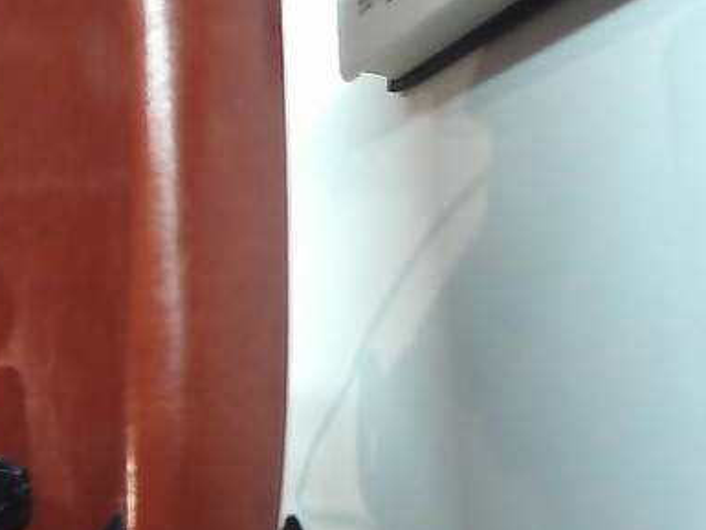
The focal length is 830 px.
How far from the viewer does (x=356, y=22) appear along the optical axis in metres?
0.293

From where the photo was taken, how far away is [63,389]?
0.507 feet

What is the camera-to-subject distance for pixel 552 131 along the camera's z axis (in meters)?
0.231

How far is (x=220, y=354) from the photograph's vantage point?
0.286ft

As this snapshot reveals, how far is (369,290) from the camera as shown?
0.321 m

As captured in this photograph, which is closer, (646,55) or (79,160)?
(79,160)

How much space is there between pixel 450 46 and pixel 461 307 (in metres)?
0.086

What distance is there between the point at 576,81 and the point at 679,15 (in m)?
0.034

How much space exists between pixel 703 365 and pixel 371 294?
15.1cm

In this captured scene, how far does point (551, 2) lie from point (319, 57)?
16.1 centimetres

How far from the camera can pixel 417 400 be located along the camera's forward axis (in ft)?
0.942

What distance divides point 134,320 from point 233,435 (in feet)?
0.052

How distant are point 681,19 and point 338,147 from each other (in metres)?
0.179

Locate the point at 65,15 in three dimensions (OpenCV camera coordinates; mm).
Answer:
(-55, -47, 152)

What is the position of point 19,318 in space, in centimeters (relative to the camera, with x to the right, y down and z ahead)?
(-6.8, 1.1, 16.7)

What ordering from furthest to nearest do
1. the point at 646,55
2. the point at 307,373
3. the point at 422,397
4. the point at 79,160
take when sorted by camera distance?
the point at 307,373 → the point at 422,397 → the point at 646,55 → the point at 79,160

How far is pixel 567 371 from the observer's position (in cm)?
22.3

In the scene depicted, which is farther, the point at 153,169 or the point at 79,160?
the point at 79,160

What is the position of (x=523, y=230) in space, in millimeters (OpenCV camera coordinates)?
(48, -10, 241)

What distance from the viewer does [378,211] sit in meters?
0.319

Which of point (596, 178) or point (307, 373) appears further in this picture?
point (307, 373)

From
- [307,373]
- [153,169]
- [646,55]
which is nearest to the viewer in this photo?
[153,169]

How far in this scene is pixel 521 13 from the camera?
0.246m
